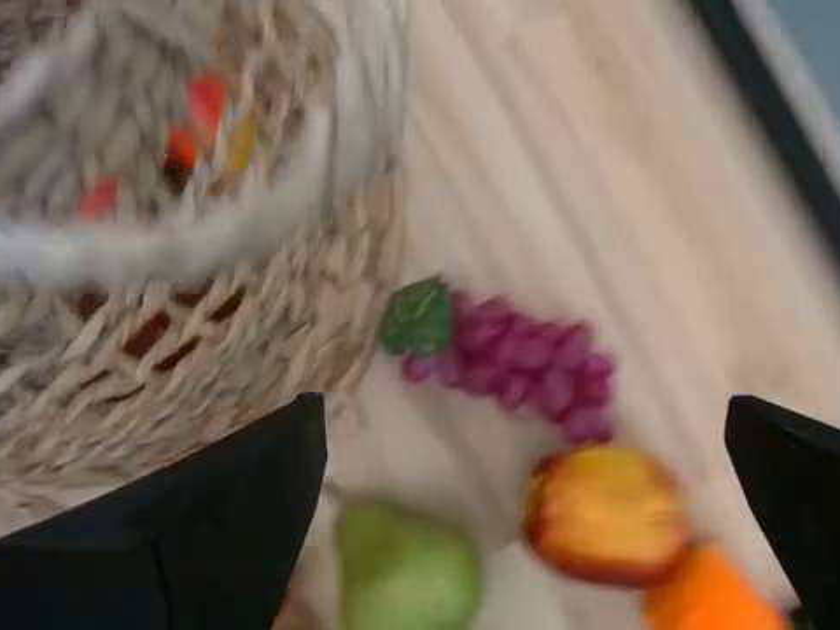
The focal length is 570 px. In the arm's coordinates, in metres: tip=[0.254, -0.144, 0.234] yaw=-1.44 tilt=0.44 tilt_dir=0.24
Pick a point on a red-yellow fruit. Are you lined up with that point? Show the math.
Red-yellow fruit: pixel (606, 513)
Going straight down, the gripper lands at: (520, 378)
Offset right in the image ≈ 0.044 m
Offset up in the image ≈ -0.067 m
Image right, in the arm's axes = (cos(yaw), sin(yaw)) = (cos(-1.44), sin(-1.44)) = (0.130, -0.991)
Image up, in the arm's axes = (-sin(yaw), cos(yaw)) = (0.991, 0.130)
Move = offset right * image right + offset up * image up = 0.044 * (0.130, -0.991) + (-0.067) * (0.991, 0.130) = (-0.061, -0.052) m
Target = tip + move = (0.254, -0.144) + (-0.061, -0.052) = (0.193, -0.196) m
Length of the move = sqrt((-0.061)^2 + (-0.052)^2) = 0.080 m
Lined up (within 0.02 m)? 0.080 >= 0.02, so no
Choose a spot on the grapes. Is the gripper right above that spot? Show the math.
Grapes: pixel (511, 361)
Going straight down, the gripper lands at: (520, 378)
Offset right in the image ≈ -0.004 m
Offset up in the image ≈ 0.009 m
Image right, in the arm's axes = (cos(yaw), sin(yaw)) = (cos(-1.44), sin(-1.44)) = (0.130, -0.991)
Image up, in the arm's axes = (-sin(yaw), cos(yaw)) = (0.991, 0.130)
Move = offset right * image right + offset up * image up = -0.004 * (0.130, -0.991) + 0.009 * (0.991, 0.130) = (0.008, 0.005) m
Target = tip + move = (0.254, -0.144) + (0.008, 0.005) = (0.262, -0.139) m
Length of the move = sqrt(0.008^2 + 0.005^2) = 0.009 m
Lined up (within 0.02 m)? 0.009 < 0.02, so yes
